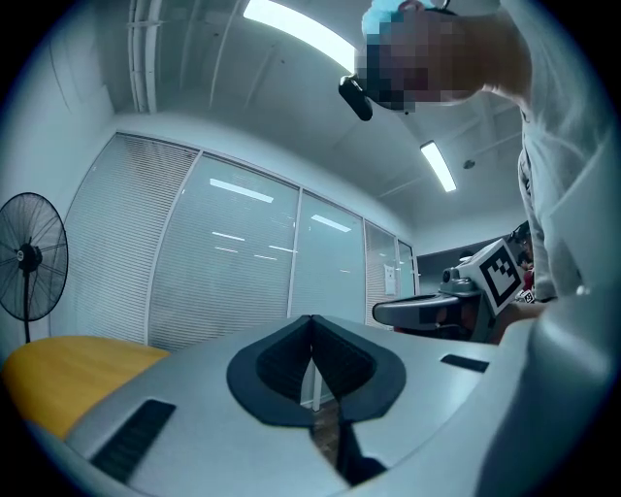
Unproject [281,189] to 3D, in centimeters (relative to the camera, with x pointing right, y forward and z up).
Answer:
(-30.3, 146.2, 59.2)

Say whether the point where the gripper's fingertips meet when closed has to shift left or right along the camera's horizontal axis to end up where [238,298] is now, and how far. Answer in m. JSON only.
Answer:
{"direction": "left", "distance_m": 0.567}

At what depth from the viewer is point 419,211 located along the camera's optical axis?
3.253 m

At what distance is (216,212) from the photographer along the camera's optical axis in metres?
1.062

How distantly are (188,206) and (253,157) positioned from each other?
82.2cm

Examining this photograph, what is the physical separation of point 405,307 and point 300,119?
2.571m

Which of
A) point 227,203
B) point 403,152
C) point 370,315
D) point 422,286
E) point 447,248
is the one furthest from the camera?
point 422,286

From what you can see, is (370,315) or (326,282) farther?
(370,315)

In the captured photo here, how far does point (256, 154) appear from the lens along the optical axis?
4.503 ft

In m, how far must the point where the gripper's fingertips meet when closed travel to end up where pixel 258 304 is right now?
1.154

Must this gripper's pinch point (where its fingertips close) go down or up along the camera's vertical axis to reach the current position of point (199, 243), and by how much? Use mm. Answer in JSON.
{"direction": "up", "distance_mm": 76}

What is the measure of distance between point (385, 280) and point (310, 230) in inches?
59.64

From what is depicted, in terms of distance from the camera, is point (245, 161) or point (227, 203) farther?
point (245, 161)

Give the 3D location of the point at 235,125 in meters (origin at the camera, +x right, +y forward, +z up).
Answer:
(-0.864, 1.285, 1.381)

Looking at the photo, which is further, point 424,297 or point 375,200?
point 375,200

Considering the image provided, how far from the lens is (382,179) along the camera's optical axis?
9.079 ft

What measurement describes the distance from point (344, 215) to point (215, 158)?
1.632 m

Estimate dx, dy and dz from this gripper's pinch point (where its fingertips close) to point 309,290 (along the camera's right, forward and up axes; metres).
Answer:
(-0.026, 1.260, -0.374)

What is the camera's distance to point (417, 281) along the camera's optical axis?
297.7 centimetres

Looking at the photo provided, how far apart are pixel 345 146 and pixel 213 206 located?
7.412 ft

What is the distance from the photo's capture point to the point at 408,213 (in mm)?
3441

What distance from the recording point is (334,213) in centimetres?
181.8

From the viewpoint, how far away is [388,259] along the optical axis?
92.32 inches

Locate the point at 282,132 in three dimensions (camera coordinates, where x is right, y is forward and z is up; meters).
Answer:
(-0.376, 1.661, 1.529)

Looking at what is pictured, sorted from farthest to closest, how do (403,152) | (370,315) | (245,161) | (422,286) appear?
1. (422,286)
2. (403,152)
3. (370,315)
4. (245,161)

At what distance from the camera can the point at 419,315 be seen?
13.6 cm

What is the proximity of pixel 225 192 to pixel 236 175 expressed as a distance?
0.222 metres
